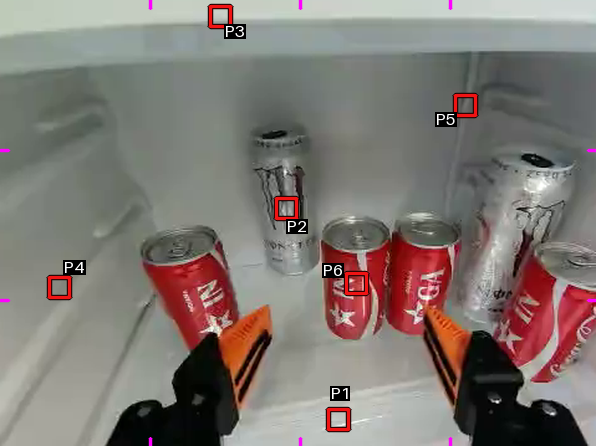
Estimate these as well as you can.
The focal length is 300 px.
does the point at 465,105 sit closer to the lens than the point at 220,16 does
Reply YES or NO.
NO
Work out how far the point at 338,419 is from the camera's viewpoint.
20 centimeters
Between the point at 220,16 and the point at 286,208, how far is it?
24 centimeters
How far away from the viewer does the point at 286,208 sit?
31 centimeters
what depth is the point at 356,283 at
23 centimeters
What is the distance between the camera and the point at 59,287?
23 centimeters
